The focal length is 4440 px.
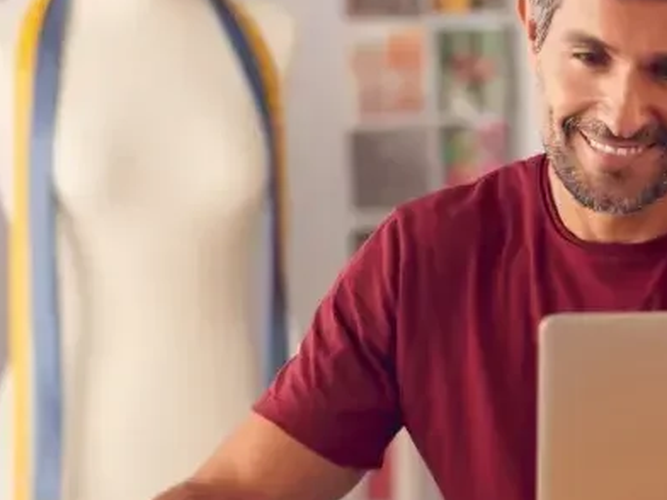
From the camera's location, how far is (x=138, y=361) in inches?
234

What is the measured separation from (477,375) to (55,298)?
74.2 inches

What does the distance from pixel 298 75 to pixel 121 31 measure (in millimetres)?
802

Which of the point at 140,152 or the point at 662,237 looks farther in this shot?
the point at 140,152

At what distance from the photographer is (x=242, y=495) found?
403 cm

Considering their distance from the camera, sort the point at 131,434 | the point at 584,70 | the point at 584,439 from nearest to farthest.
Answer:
the point at 584,439 < the point at 584,70 < the point at 131,434

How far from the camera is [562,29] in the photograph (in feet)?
13.1

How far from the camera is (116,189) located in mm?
5952

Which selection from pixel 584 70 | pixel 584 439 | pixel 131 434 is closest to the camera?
pixel 584 439

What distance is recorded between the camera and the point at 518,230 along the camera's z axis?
14.0 feet

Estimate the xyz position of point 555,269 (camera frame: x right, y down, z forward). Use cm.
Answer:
(21, 2, 418)

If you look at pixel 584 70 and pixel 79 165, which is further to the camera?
pixel 79 165

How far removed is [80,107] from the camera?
599 centimetres

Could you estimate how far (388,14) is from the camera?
268 inches

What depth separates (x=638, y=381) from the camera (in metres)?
2.57

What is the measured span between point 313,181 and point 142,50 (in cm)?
81

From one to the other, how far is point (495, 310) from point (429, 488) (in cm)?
246

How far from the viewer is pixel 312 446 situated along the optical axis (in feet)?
13.7

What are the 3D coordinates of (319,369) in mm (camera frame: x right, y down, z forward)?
(-14, 114, 4219)

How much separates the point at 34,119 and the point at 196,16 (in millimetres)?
265

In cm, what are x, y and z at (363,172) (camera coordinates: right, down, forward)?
(5, -12, 677)

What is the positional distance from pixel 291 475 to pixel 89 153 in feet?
6.21

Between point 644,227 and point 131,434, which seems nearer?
point 644,227
